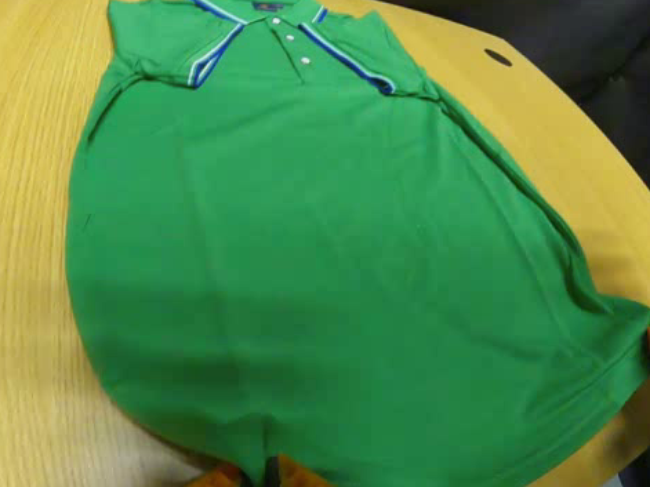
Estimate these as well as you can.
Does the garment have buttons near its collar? Yes, it does.
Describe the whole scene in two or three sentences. A green short-sleeved polo shirt with blue and white trim is spread out on a light wood-toned table, with its collar at the far end. Orange gripper tips are at the bottom edge of the view, by the shirt's hem. Something black is visible beyond the table in the upper right.
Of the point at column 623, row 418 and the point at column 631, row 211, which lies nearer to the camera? The point at column 623, row 418.
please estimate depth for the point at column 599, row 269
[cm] About 33.5 cm.
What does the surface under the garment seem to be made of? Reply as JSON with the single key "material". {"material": "wood"}
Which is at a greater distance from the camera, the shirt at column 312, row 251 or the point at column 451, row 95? The point at column 451, row 95.
